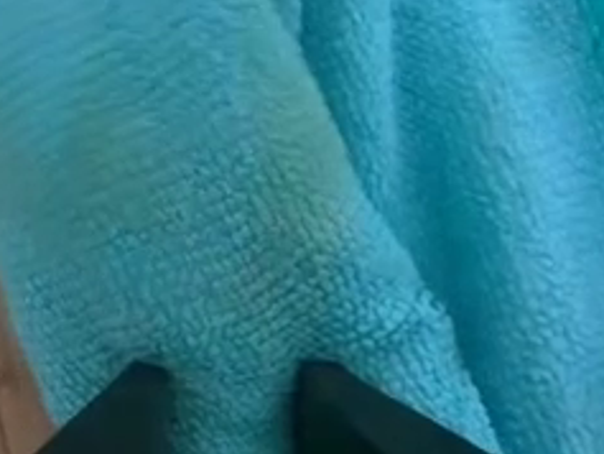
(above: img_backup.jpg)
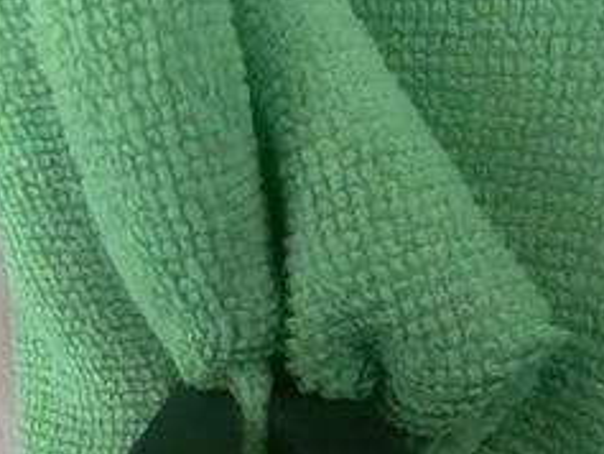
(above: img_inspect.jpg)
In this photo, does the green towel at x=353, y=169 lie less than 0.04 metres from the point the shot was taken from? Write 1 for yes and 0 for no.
0

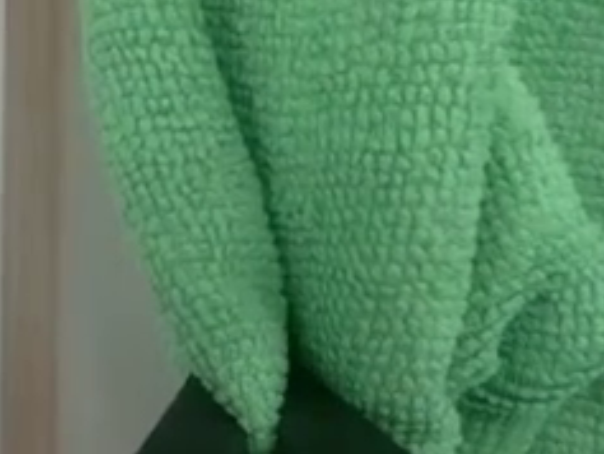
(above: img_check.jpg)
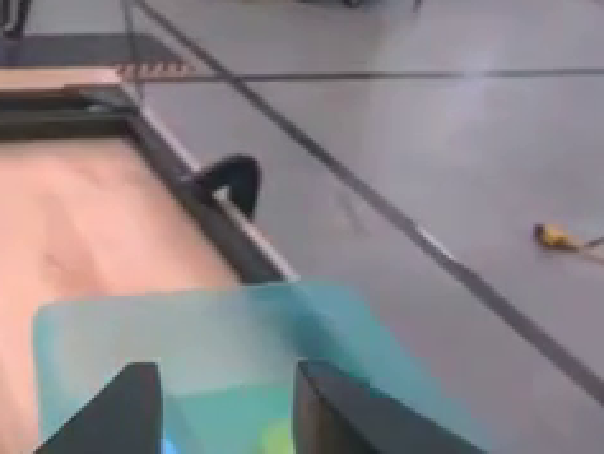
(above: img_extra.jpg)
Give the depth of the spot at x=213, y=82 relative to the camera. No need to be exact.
roughly 3.54 metres

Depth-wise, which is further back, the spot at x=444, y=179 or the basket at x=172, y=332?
the spot at x=444, y=179

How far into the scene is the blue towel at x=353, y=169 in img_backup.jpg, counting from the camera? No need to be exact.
roughly 0.11 metres

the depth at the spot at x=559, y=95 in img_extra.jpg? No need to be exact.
roughly 4.33 metres

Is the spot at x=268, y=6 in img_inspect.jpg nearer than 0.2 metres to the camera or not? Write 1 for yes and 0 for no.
1

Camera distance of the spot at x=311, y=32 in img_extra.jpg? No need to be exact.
roughly 4.42 metres

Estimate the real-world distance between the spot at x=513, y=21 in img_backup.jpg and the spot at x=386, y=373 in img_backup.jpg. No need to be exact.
roughly 0.05 metres

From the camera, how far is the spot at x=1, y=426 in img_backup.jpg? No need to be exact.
roughly 0.11 metres

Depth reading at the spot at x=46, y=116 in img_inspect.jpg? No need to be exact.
roughly 0.11 metres

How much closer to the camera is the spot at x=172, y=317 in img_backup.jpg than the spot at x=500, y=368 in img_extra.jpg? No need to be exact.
2.08 metres

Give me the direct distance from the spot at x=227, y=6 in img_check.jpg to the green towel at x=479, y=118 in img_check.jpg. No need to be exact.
roughly 0.03 metres

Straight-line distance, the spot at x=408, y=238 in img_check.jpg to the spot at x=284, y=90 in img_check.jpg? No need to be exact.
roughly 0.02 metres

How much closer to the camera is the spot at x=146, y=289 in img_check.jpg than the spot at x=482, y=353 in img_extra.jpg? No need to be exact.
2.12 metres

